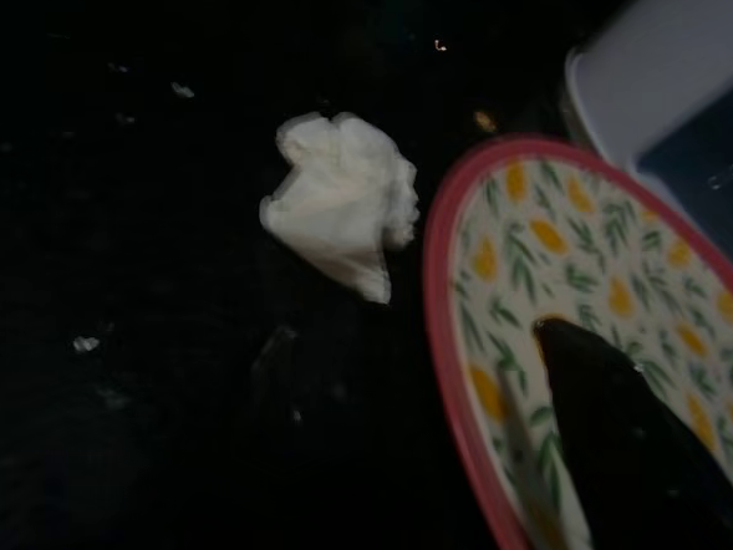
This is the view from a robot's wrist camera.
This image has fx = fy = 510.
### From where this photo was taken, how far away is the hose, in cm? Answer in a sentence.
There isn't a hose in this view.

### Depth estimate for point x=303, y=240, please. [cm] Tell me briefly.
14.6 centimetres, roughly.

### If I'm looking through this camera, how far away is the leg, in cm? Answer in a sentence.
This photo doesn't show any leg.

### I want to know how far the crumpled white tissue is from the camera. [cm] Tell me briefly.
14.9 centimetres or so.

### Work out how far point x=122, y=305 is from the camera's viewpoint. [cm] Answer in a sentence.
The camera is 11.7 centimetres from point x=122, y=305.

